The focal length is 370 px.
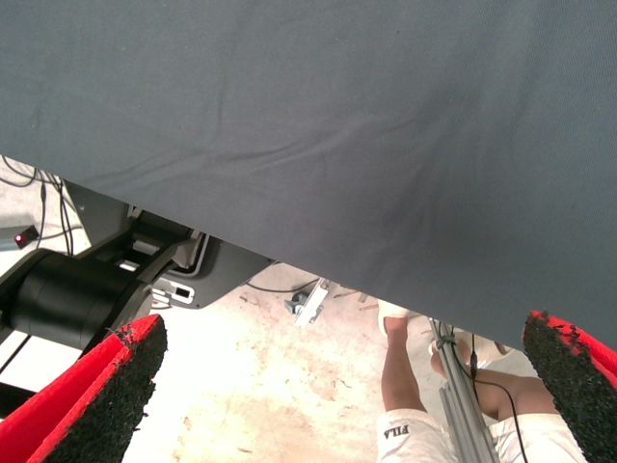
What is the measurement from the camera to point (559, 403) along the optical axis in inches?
3.32

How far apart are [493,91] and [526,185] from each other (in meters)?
0.07

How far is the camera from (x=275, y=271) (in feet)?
4.18

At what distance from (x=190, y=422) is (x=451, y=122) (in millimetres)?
1632

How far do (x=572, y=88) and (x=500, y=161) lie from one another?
60 millimetres

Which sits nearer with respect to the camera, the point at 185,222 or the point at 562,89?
the point at 562,89

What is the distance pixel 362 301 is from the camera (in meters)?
1.34

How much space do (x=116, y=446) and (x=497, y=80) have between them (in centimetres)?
26.4

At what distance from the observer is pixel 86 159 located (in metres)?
0.26

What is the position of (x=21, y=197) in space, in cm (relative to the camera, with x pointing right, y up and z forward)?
(-94.2, 9.3, 117.8)

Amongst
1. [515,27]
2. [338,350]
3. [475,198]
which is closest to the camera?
[515,27]

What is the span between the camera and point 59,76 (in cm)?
24.0

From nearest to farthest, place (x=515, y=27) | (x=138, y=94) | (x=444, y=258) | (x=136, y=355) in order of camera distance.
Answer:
(x=136, y=355) → (x=515, y=27) → (x=138, y=94) → (x=444, y=258)

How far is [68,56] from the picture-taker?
0.23 meters

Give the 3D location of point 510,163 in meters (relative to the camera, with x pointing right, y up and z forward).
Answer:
(0.137, 0.044, 0.258)

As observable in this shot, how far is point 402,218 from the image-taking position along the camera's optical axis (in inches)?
10.89

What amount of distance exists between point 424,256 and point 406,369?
827mm

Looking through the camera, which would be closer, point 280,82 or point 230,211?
point 280,82

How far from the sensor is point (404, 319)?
125.9 centimetres

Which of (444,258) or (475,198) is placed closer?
(475,198)

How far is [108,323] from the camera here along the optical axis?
494 mm

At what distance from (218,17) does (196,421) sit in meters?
1.62

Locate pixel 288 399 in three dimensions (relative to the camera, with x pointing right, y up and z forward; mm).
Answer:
(-103, -696, 1480)
